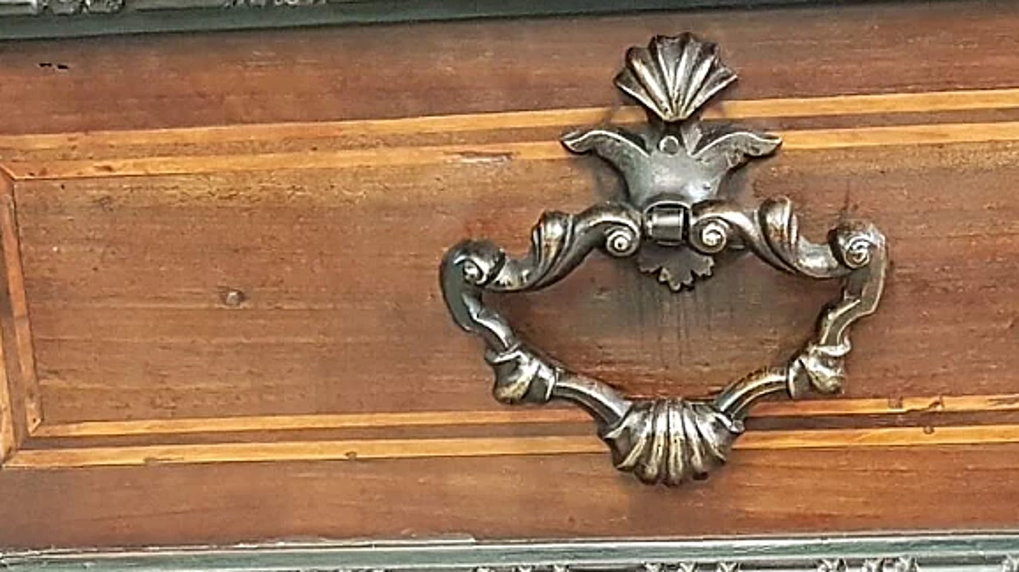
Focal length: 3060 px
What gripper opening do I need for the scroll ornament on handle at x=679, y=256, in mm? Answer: 118 mm.
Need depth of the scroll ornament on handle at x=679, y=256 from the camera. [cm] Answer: 87 cm.
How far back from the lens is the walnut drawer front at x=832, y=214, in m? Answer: 0.87 m.
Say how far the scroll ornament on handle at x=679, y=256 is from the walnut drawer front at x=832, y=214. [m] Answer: 0.05 m.
